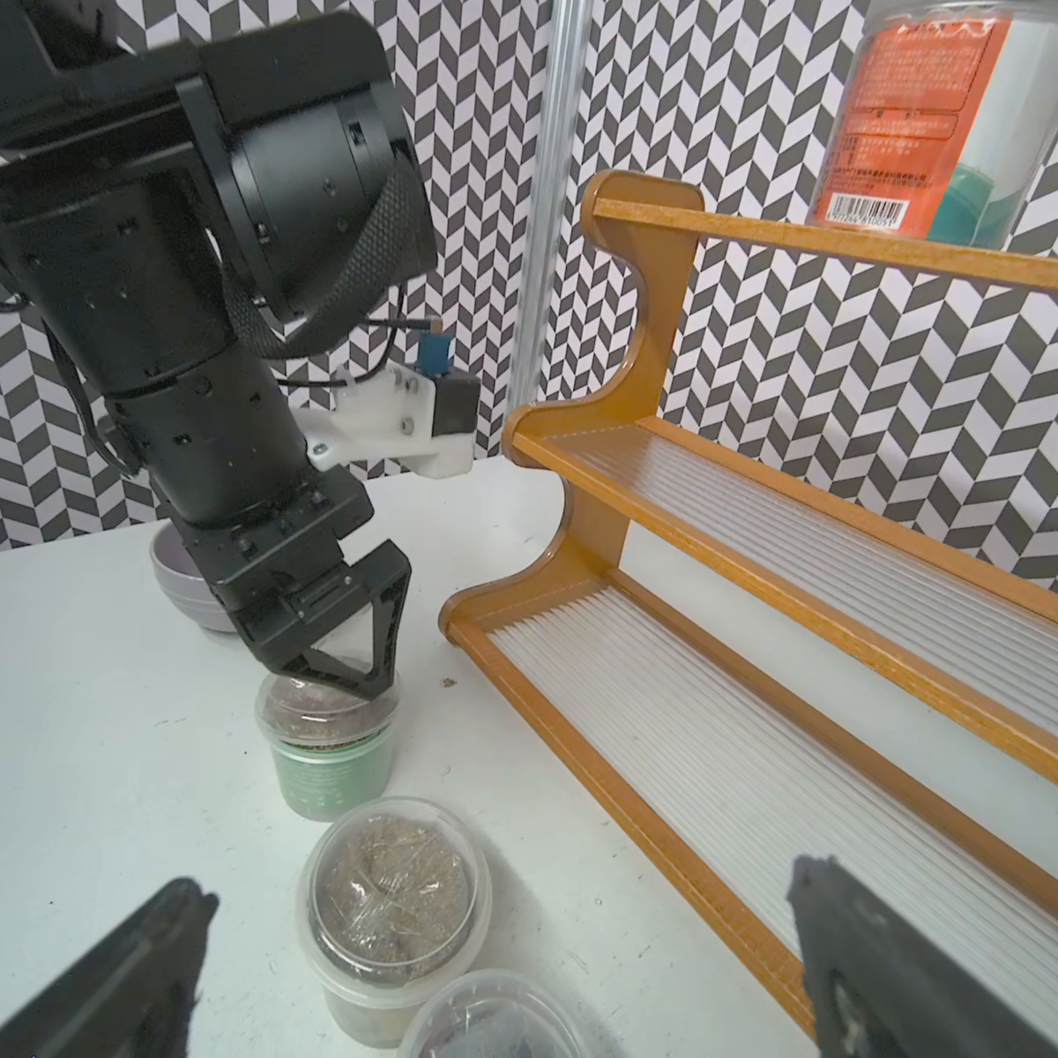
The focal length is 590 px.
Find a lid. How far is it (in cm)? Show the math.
Location: (495, 1016)
Edge pixels: (417, 1013), (565, 1013)
Apparent span = 565 - 417 = 148 px
Actual span ≈ 5.3 cm
Depth = focal length · actual span / apparent span = 590 · 5.3 / 148 = 21.1 cm
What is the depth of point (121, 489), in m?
0.615
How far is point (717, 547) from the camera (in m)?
0.286
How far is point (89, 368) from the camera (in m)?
0.198
